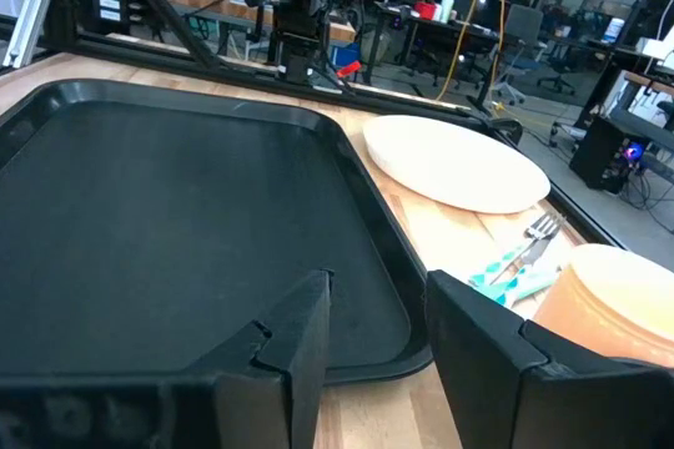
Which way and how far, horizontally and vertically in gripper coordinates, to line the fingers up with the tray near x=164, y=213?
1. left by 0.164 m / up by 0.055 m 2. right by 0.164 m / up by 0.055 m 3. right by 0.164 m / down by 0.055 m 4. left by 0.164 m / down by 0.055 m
4.
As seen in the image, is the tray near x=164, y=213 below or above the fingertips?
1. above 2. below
1.
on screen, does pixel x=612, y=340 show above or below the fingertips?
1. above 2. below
2.
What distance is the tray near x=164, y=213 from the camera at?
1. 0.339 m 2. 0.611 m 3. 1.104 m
1.
